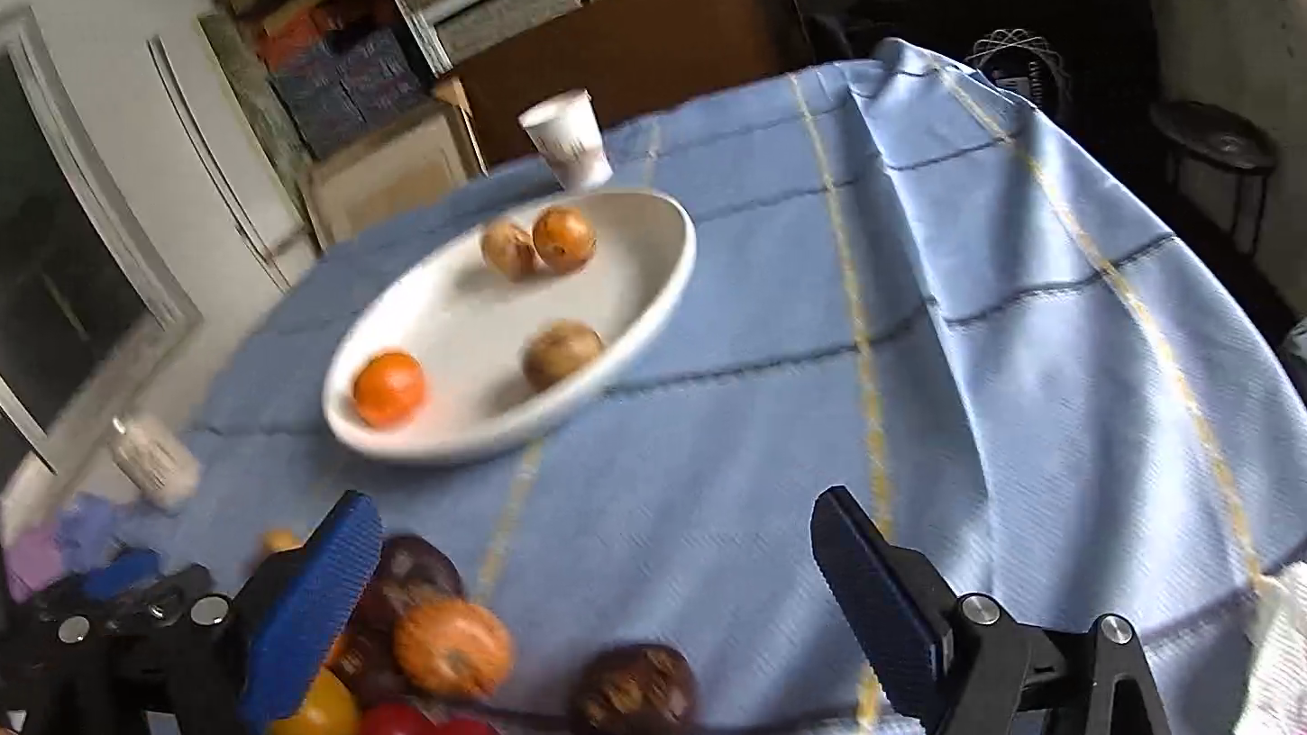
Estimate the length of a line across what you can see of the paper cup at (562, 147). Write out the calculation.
Actual size ≈ 6.3 cm
Opposite edges: (541, 156), (600, 132)
Apparent size = √((600 − 541)² + (156 − 132)²) = 64 px
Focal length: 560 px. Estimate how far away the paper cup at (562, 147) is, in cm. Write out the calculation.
Depth = focal length × actual size ÷ apparent size = 560 × 6.3 ÷ 64 = 55.1 cm
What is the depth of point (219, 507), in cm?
35.8
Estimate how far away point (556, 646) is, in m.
0.182
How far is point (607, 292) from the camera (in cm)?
35.1
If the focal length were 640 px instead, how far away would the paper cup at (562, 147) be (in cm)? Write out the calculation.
Depth = focal length × actual size ÷ apparent size = 640 × 6.3 ÷ 64 = 63.0 cm
